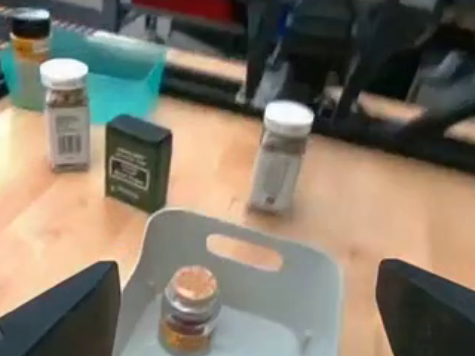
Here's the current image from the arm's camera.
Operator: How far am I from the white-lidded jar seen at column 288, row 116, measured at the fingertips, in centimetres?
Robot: 34.9
